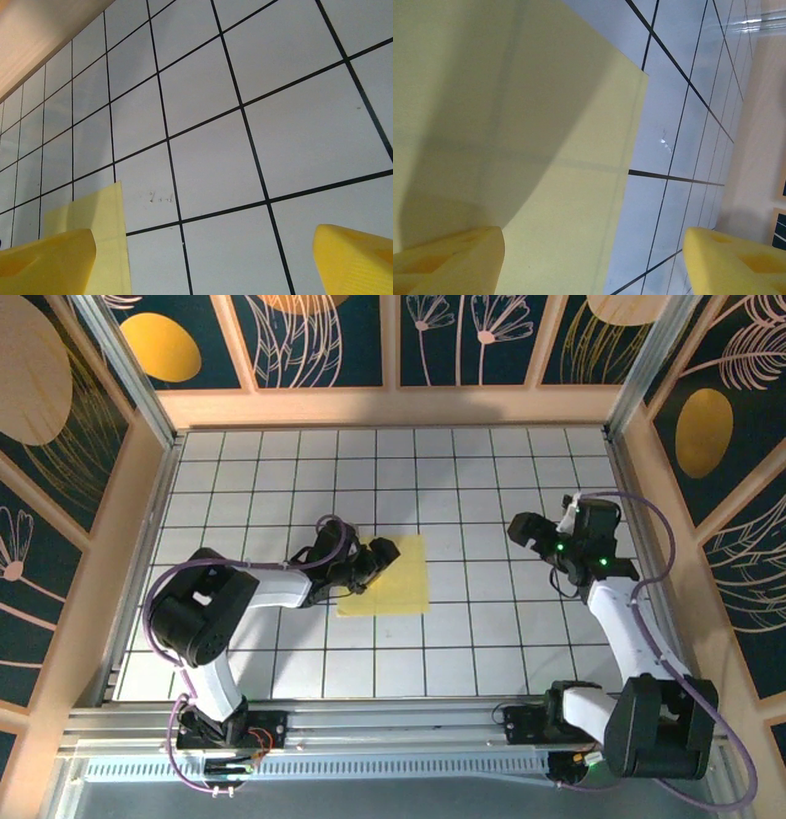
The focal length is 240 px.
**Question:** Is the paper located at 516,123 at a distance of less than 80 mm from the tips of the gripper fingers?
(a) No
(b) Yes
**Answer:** b

